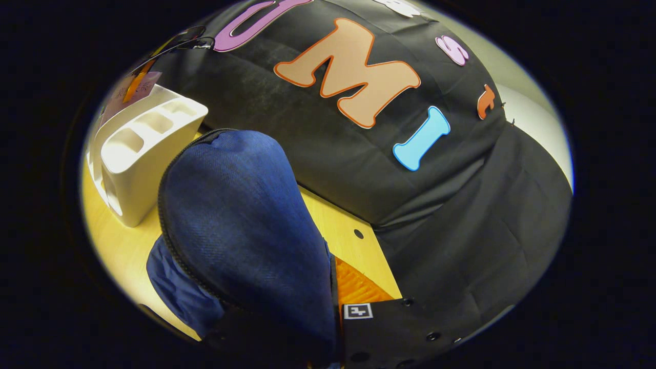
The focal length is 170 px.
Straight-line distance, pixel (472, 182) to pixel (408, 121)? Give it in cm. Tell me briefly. 63.0 centimeters or so.
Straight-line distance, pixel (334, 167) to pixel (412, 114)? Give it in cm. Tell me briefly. 35.5 centimeters or so.
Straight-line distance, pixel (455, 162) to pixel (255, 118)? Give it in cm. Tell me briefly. 86.2 centimeters or so.
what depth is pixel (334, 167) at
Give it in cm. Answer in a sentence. I'd estimate 57.0 centimeters.
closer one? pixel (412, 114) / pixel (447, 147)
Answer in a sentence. The closer one is pixel (412, 114).
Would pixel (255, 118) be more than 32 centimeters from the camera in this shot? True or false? true
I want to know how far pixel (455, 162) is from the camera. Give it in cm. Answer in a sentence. It's about 62.7 centimeters away.
